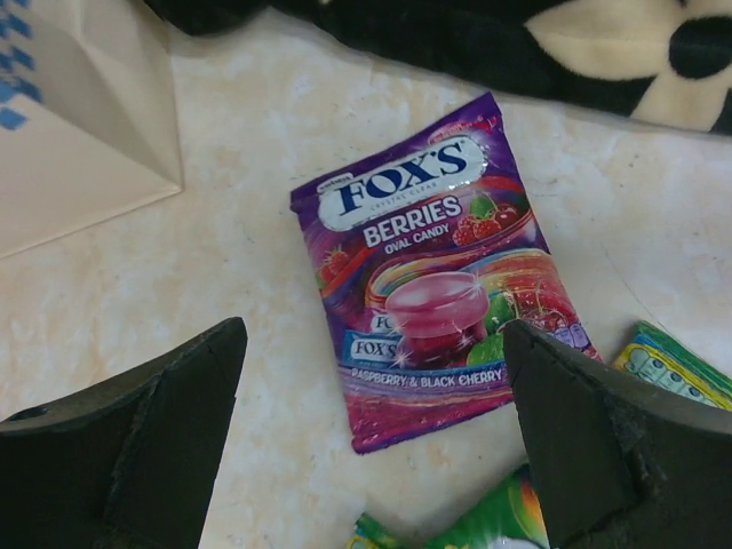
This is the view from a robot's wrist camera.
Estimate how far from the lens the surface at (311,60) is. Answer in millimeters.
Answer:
It's about 311 millimeters away.
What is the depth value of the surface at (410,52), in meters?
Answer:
I'd estimate 0.27 meters.
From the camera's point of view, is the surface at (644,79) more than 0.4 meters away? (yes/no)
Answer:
no
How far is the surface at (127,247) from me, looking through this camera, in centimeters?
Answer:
The camera is 32 centimeters from the surface at (127,247).
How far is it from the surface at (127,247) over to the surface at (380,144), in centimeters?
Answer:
About 20 centimeters apart.
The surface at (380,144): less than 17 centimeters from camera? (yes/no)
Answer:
no
